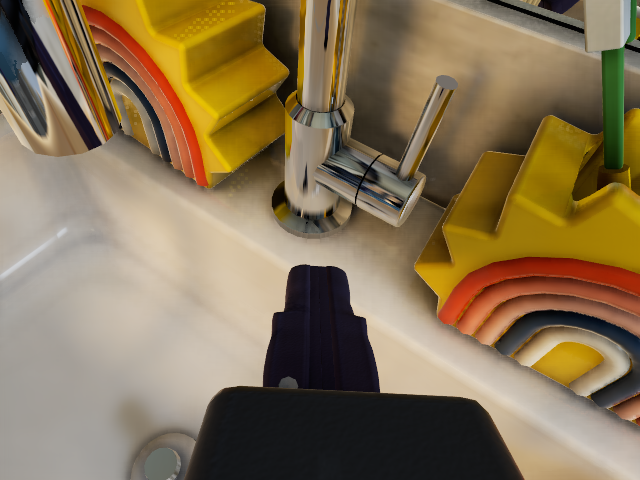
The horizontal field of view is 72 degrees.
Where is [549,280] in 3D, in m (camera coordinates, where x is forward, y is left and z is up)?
(0.170, -0.089, -0.016)

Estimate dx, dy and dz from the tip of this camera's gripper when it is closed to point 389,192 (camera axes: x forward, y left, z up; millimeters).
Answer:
(42, -35, 40)

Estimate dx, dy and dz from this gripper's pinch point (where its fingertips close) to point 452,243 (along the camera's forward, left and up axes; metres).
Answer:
(0.019, -0.058, 0.016)

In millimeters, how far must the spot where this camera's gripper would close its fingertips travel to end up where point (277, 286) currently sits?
104

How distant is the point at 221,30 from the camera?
0.212m

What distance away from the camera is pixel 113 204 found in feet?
1.106

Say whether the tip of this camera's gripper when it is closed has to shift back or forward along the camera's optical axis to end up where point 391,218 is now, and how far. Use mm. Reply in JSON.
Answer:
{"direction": "forward", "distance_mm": 47}

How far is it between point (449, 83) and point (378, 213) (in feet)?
0.237

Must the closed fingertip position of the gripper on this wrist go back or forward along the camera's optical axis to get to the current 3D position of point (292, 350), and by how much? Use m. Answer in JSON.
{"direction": "back", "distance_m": 0.058}

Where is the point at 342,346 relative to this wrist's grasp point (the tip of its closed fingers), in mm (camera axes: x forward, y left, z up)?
(-55, -7, -10)

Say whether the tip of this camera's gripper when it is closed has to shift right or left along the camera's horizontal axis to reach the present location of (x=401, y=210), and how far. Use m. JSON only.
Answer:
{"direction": "right", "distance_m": 0.040}

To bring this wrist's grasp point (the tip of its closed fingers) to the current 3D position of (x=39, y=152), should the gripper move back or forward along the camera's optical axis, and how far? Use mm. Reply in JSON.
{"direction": "back", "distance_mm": 70}

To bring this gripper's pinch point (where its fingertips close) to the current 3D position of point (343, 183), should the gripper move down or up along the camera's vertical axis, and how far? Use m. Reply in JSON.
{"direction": "up", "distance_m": 0.046}

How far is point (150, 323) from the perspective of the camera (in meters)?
0.341

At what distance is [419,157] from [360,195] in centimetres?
3.6

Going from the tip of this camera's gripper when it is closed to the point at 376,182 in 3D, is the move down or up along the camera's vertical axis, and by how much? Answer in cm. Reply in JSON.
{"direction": "up", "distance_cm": 4.5}

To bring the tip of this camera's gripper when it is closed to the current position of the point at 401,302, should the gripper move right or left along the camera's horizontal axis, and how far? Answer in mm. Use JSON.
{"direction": "right", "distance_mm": 46}

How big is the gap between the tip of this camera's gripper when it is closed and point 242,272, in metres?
0.125

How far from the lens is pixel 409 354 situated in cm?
23.1
